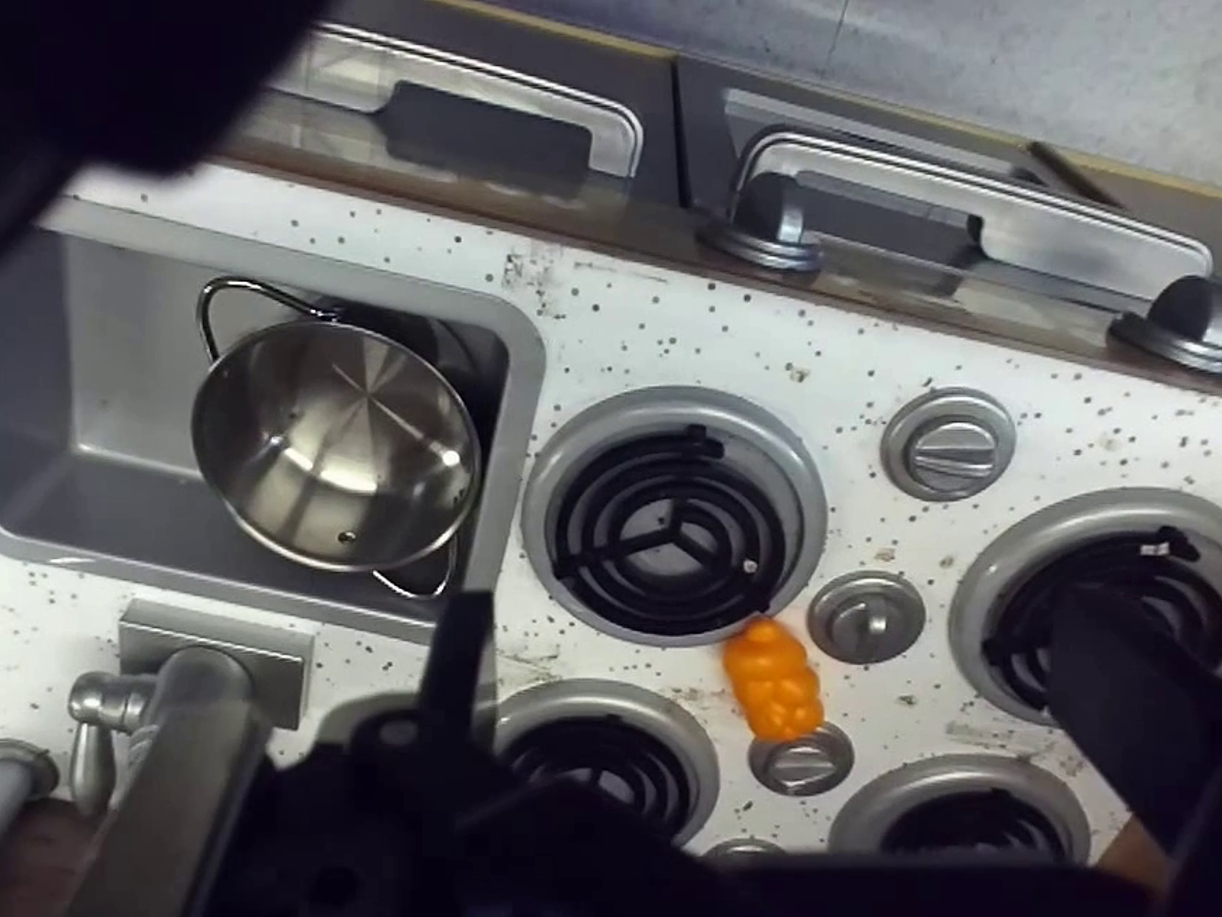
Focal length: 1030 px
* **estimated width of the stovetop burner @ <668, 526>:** 4.0 in.
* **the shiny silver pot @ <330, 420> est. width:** 5.0 in.
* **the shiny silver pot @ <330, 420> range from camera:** 18.4 in.
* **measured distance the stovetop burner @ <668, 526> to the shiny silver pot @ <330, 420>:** 6.3 in.
